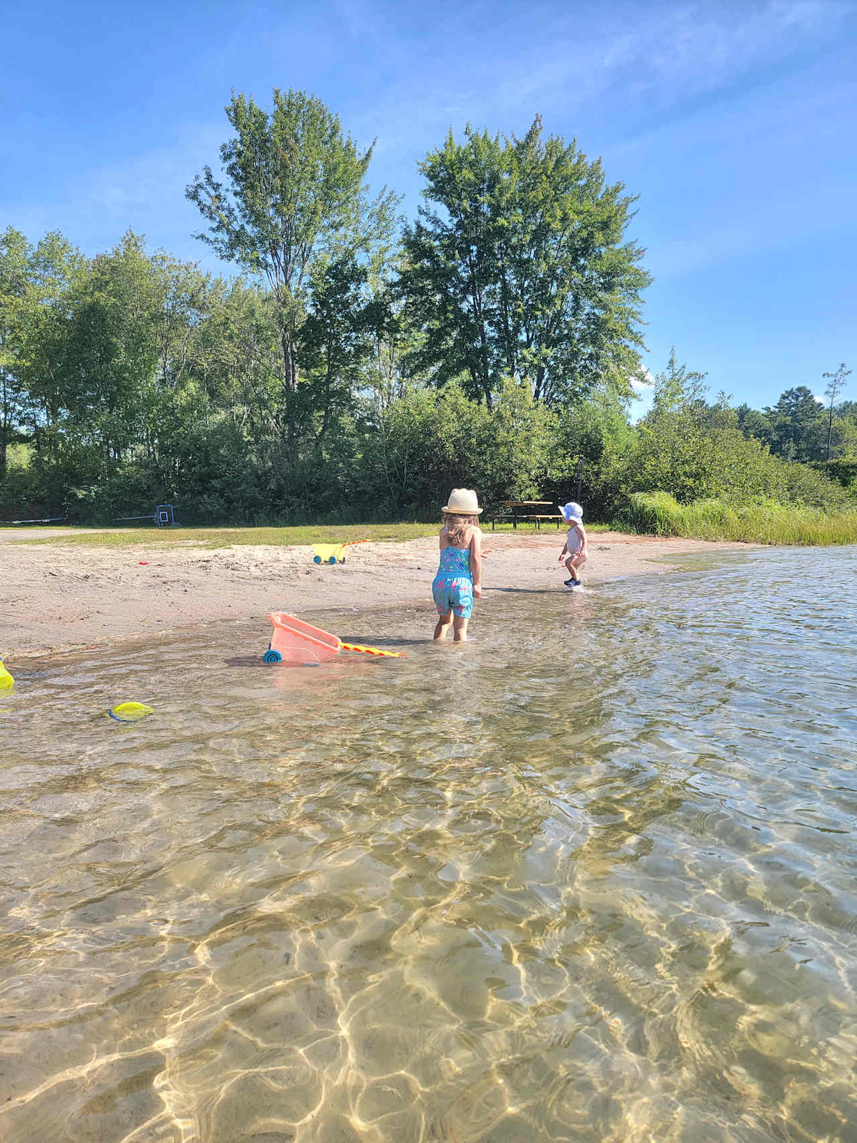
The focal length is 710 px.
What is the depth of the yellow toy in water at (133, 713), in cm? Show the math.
Opposite edges: (108, 714), (152, 709)
Physical size ≈ 35.5 cm
Size in the image = √((152 − 108)² + (714 − 709)²) = 44 px
Distance = focal length × physical size ÷ size in the image = 710 × 35.5 ÷ 44 = 572.8 cm
